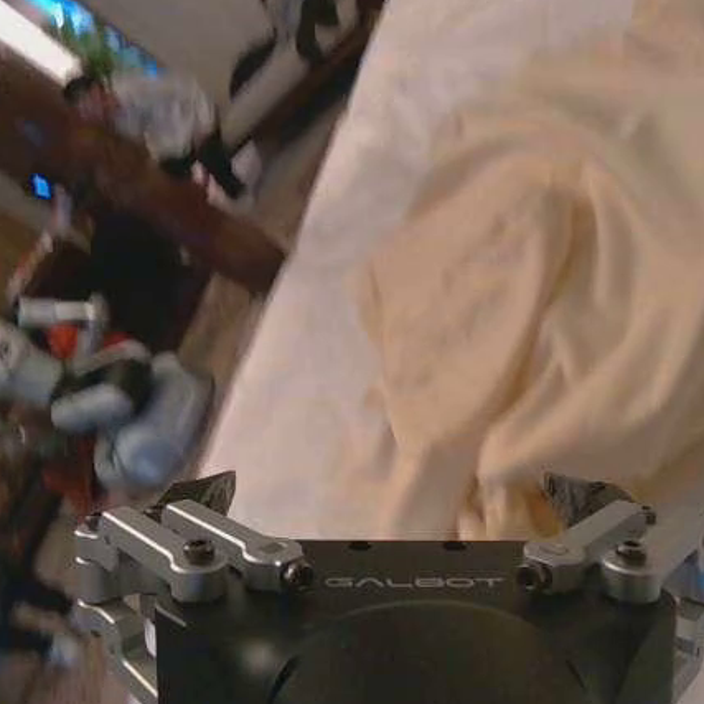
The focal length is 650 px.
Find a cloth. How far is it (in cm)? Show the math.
Pixel: (167, 112)
Edge pixels: (164, 76), (164, 157)
Size in the image = 157 − 76 = 81 px
Real size ≈ 46.0 cm
Depth = focal length × real size ÷ size in the image = 650 × 46.0 ÷ 81 = 369.1 cm
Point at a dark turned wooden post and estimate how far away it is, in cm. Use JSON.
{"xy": [14, 104], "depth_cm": 86.0}
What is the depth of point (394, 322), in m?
0.464
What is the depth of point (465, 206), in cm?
43.9
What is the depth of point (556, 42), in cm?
60.2
